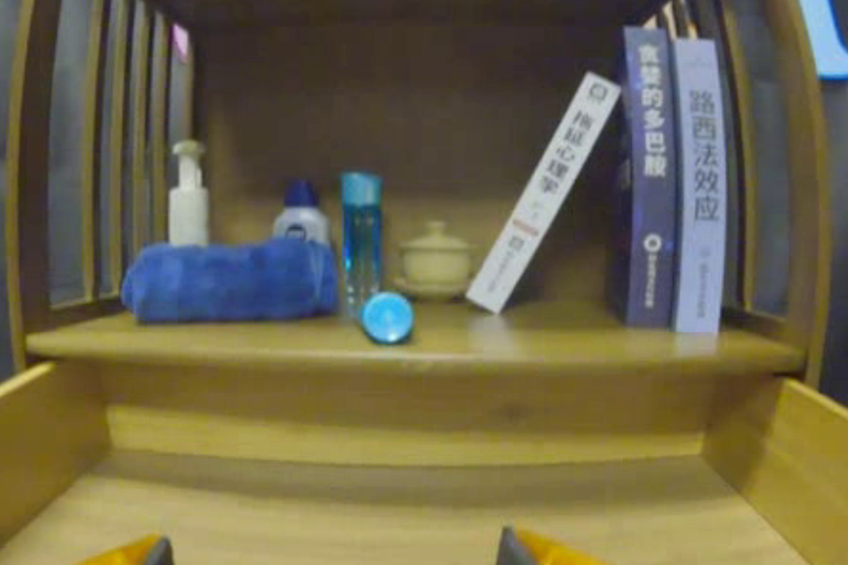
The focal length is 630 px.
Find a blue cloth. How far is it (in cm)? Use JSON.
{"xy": [224, 279], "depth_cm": 46.7}
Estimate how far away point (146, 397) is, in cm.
46.4
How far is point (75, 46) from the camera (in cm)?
69.8
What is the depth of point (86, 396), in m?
0.440
